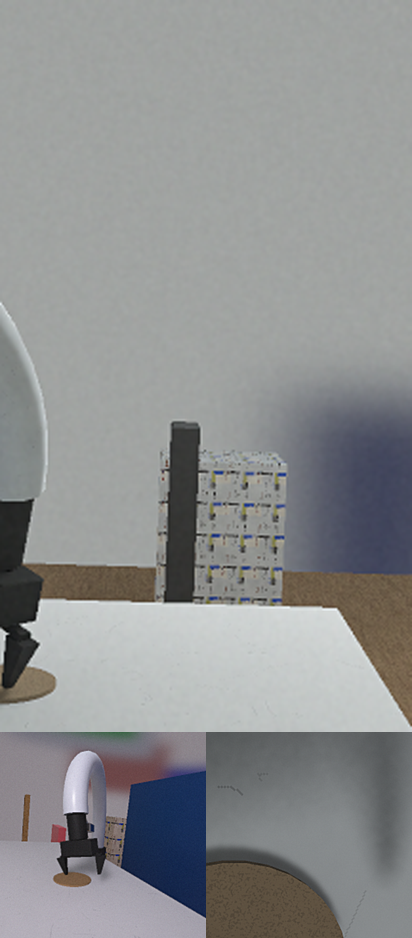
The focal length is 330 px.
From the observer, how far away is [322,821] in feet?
0.42

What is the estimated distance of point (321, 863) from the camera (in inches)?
5.10

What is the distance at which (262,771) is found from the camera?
0.380ft

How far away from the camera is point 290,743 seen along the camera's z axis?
11.8cm

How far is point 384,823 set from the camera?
0.445 feet

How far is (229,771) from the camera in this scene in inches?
4.41

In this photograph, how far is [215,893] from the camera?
0.11m

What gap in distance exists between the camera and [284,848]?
0.12 metres
